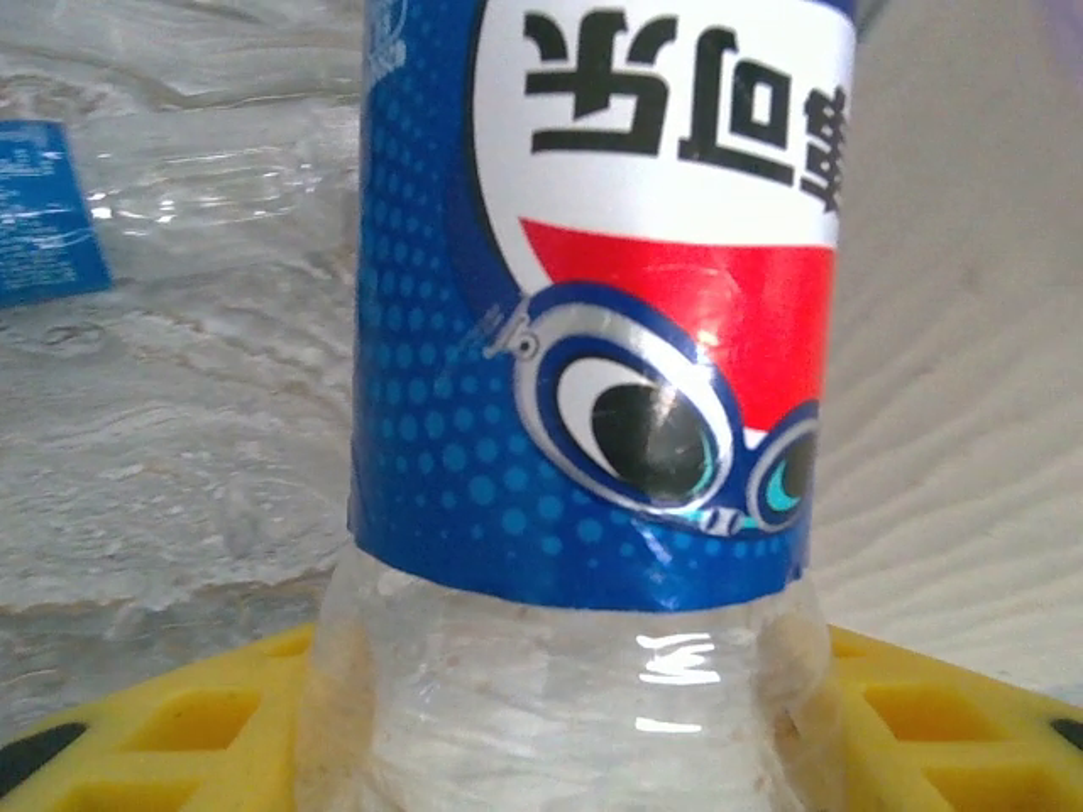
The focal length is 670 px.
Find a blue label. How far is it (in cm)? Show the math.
Pixel: (51, 254)
Endpoints: (54, 124), (54, 296)
Span in pixels = 296 − 124 = 172 px
Actual span ≈ 6.3 cm
Distance = focal length × actual span ÷ span in pixels = 670 × 6.3 ÷ 172 = 24.5 cm
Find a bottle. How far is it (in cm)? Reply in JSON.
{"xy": [569, 618], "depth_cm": 5.9}
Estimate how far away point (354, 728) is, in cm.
6.5
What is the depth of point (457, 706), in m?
0.06
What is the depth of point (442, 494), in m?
0.06
